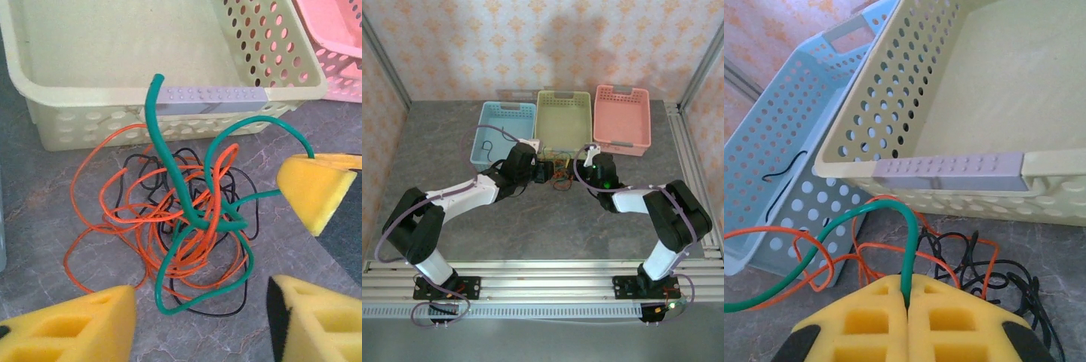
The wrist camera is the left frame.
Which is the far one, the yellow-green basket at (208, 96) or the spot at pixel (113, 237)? the spot at pixel (113, 237)
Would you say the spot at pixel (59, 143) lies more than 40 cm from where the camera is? no
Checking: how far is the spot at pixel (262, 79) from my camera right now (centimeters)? 27.5 cm
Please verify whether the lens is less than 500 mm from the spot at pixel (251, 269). yes
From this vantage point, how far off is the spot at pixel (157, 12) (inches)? 11.6 in
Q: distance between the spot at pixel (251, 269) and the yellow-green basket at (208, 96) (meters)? 0.134 m
